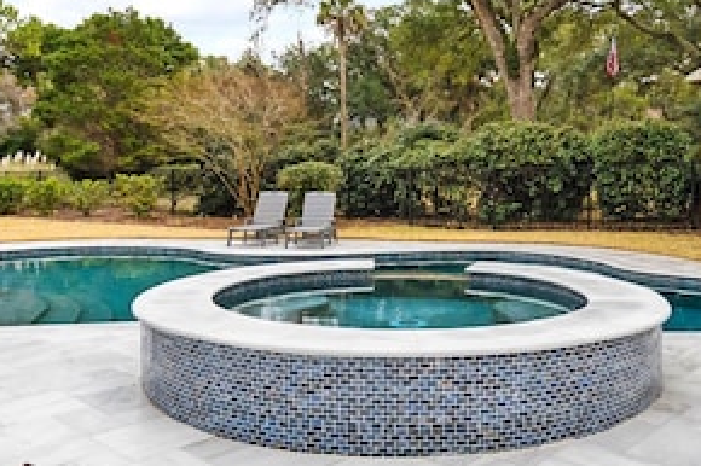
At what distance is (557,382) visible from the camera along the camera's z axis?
3783 mm

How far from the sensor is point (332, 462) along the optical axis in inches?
141

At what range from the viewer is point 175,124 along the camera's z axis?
1583 cm

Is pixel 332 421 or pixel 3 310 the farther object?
pixel 3 310

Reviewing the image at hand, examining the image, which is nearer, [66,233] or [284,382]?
[284,382]

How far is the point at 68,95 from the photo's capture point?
22370mm

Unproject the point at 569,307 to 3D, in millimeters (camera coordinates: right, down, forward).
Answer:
(1746, 585, 5897)

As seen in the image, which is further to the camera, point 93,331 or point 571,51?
point 571,51

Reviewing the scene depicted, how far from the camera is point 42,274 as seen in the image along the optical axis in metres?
10.6

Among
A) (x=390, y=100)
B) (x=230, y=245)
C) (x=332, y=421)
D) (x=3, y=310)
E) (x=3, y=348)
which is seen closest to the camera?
(x=332, y=421)

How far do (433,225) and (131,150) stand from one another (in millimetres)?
11676

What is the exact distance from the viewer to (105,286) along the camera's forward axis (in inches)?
382

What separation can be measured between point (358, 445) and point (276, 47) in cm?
2900

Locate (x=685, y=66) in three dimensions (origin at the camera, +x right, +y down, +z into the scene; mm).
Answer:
(10515, -5236, 22450)

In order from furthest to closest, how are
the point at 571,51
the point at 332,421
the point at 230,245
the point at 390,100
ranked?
the point at 390,100 → the point at 571,51 → the point at 230,245 → the point at 332,421

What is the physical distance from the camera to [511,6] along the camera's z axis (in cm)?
1761

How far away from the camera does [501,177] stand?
13.2m

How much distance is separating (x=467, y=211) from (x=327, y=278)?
688 centimetres

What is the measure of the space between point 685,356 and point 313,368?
9.84 feet

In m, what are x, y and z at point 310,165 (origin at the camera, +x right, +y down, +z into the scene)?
(-0.77, -1.35, 14.53)

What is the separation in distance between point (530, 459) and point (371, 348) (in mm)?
903

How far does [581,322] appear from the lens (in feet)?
13.8

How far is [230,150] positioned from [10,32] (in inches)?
898
